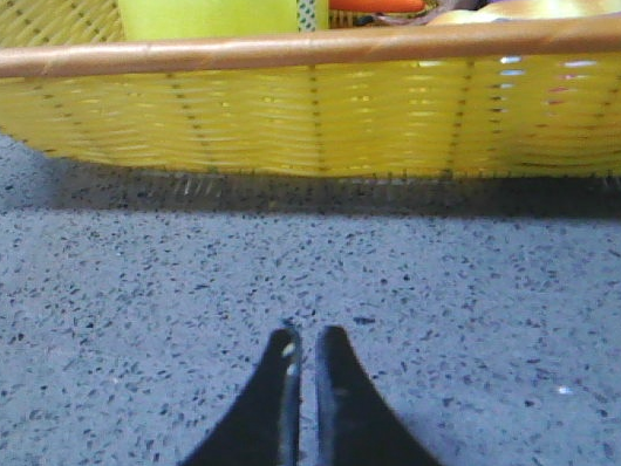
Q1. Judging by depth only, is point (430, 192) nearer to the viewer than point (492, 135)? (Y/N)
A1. N

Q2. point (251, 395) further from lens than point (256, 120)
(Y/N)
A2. N

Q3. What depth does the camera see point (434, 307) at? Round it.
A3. around 0.18 meters

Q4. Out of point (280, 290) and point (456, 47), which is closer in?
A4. point (456, 47)

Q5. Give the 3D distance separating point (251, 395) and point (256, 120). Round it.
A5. around 0.12 meters

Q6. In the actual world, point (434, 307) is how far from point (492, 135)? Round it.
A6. around 0.06 meters

